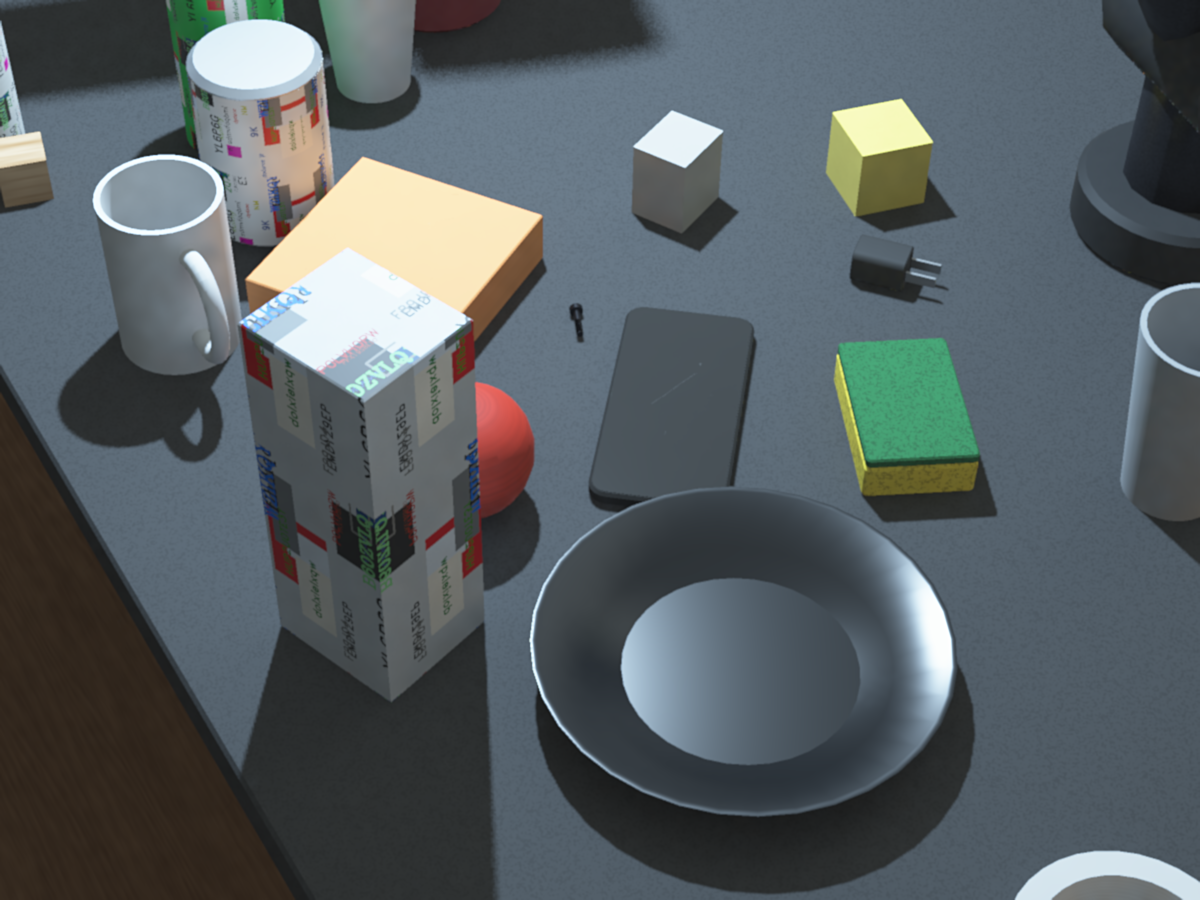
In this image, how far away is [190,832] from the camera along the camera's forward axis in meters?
1.726

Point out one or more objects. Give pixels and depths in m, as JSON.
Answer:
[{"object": "plate", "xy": [744, 651], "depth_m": 0.997}, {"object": "mug", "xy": [169, 266], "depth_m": 1.080}]

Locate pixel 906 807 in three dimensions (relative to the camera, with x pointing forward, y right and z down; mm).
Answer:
(939, 137, 159)

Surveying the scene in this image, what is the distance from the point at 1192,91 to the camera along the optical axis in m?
1.101

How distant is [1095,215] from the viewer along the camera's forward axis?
1.199 meters

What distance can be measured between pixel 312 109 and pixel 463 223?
0.104 metres

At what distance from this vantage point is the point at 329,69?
1.334 m

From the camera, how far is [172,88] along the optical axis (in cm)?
131.8

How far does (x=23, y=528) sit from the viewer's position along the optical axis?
1.963 metres

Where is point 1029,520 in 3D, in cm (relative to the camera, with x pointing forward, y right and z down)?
(106.5, 21.7, 3.6)

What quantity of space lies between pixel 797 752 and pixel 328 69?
596 mm

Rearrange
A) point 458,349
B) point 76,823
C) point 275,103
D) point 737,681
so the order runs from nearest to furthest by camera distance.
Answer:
point 458,349, point 737,681, point 275,103, point 76,823

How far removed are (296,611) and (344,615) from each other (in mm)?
41

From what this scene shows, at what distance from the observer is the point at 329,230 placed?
1171 millimetres

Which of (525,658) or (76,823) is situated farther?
(76,823)

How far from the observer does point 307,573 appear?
95.9 cm

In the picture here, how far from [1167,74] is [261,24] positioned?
0.495m

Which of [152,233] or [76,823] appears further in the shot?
[76,823]
